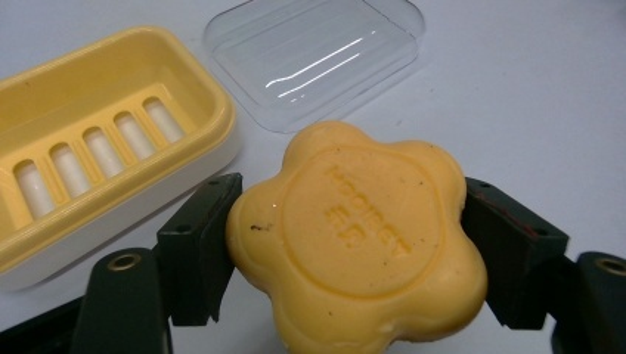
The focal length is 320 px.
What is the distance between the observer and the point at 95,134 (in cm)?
17.6

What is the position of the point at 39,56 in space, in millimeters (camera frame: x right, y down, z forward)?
(-184, -81, 213)

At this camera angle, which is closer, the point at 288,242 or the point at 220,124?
the point at 288,242

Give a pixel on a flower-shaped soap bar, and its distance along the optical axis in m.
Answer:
[355, 238], 0.065 m

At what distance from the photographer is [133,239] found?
155 mm

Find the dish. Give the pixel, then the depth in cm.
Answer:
(95, 148), 17.2 cm

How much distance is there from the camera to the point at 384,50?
22.1cm

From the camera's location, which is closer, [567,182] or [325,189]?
[325,189]

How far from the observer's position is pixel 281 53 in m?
0.218

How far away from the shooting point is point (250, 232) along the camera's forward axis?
70 mm

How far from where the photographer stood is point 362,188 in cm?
6.9

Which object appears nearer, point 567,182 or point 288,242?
point 288,242

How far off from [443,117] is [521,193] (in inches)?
2.38

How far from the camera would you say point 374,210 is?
0.067m

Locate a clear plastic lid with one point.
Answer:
(315, 61)

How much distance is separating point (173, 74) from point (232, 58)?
1.82 inches

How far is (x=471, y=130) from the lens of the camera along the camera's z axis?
0.189 m

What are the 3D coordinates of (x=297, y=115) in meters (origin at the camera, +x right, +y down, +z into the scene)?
(-0.009, -0.037, 0.192)

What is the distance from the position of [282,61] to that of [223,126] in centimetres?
8.9

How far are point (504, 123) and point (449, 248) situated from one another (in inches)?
6.34
